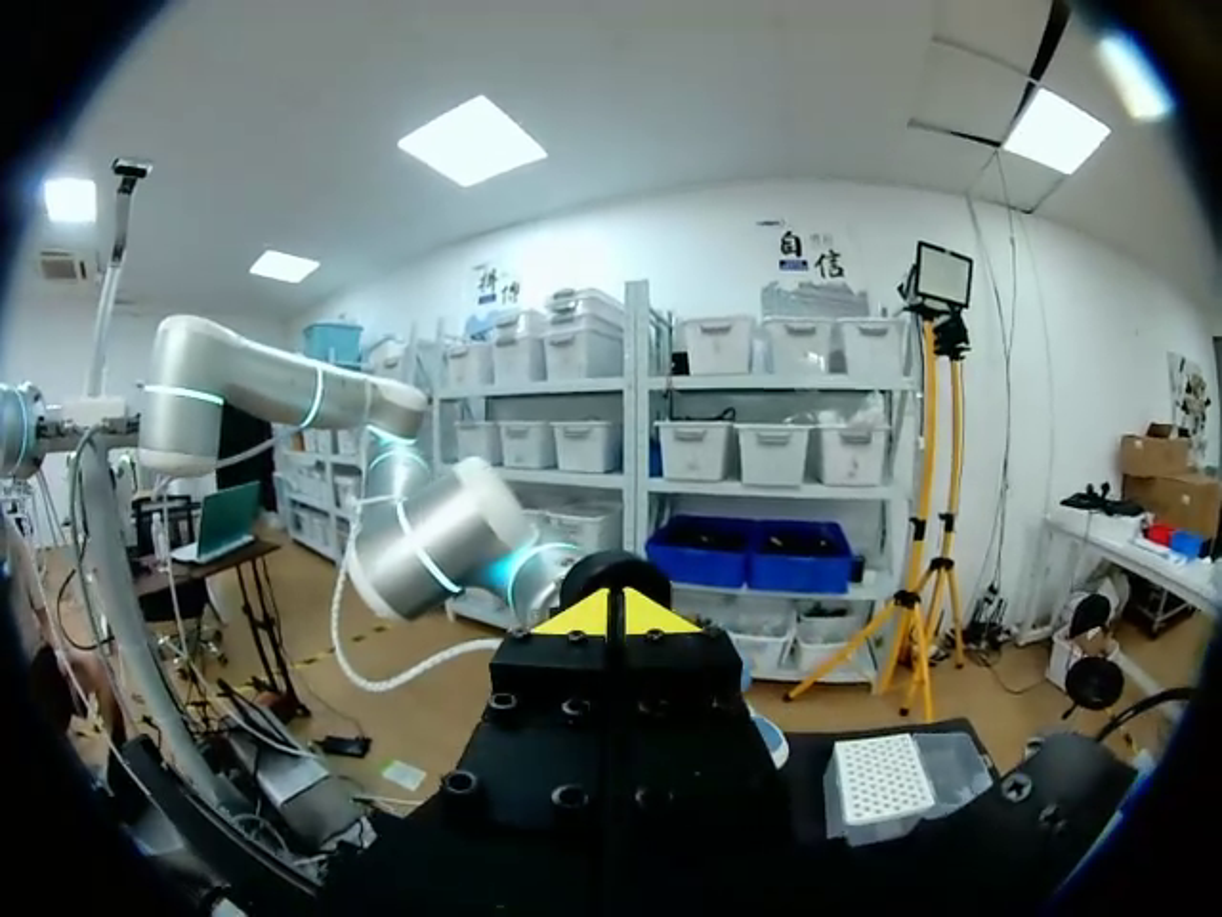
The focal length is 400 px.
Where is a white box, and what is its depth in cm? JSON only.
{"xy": [694, 444], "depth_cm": 153.4}
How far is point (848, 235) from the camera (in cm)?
174.0
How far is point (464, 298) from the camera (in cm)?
266.9
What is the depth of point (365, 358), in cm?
297.2
